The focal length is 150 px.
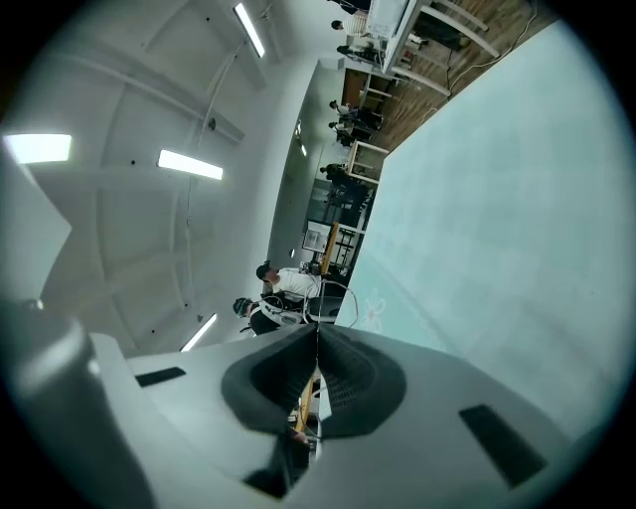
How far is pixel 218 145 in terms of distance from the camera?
7.878 feet

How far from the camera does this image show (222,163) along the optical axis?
8.964ft

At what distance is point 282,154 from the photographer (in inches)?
113.72

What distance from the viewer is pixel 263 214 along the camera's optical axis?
10.821 feet

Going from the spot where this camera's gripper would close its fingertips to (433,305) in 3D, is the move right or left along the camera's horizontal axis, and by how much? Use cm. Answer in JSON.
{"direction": "right", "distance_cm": 19.3}

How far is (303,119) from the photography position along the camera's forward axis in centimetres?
443.7

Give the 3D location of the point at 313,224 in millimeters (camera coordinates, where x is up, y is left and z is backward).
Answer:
(448, 62, -2320)

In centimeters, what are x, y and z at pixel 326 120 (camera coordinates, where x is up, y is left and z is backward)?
(477.0, -32.4, -437.6)

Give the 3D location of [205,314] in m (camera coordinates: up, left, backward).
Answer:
(-1.686, 3.052, -3.346)

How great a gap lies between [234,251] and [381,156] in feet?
13.570

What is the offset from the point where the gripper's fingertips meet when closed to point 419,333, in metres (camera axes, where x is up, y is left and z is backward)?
(-0.083, -0.179, -0.099)

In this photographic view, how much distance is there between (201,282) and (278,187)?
2.996 meters

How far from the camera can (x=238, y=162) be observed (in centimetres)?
296.1

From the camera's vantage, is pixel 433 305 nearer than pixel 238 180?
Yes

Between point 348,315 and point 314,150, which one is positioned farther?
point 314,150

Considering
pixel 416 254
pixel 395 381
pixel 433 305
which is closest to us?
pixel 395 381

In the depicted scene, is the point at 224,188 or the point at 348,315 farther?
the point at 224,188

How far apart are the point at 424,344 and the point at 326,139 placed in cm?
633.5

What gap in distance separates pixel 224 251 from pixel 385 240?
13.376 ft

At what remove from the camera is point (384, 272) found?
0.405 m

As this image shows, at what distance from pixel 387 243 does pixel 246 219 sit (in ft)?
11.641

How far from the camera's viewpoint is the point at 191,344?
204.8cm

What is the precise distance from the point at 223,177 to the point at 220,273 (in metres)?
2.544

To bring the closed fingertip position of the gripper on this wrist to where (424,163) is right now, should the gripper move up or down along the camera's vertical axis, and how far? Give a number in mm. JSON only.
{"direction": "up", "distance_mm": 271}

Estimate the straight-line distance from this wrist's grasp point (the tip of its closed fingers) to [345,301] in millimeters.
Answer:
663

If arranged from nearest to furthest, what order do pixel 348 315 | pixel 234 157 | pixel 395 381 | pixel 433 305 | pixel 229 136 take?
pixel 395 381, pixel 433 305, pixel 348 315, pixel 229 136, pixel 234 157

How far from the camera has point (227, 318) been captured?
4.153 meters
